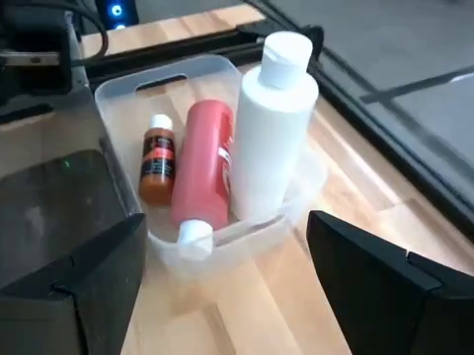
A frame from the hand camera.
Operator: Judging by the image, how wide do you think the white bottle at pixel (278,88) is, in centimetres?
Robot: 4.6 cm.
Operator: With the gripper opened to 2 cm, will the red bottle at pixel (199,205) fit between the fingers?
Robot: No.
